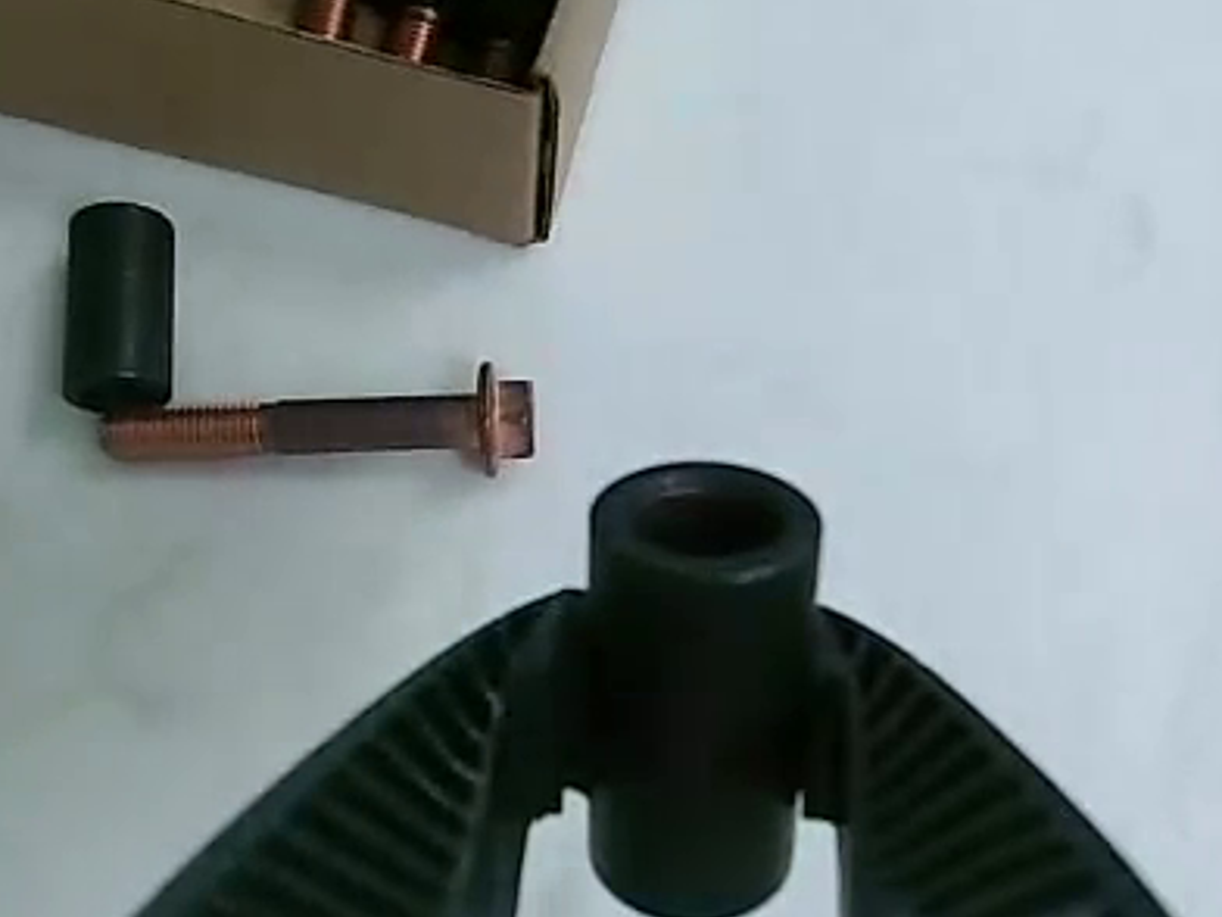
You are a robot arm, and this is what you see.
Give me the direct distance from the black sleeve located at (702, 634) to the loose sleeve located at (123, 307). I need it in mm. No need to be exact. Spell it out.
one hundred sixty millimetres
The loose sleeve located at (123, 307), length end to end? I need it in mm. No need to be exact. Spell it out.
thirty-seven millimetres
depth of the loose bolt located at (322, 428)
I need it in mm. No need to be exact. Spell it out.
two hundred forty-three millimetres
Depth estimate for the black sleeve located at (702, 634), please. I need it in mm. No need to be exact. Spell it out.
one hundred twenty-three millimetres
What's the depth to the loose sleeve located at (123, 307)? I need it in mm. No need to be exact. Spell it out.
two hundred forty millimetres
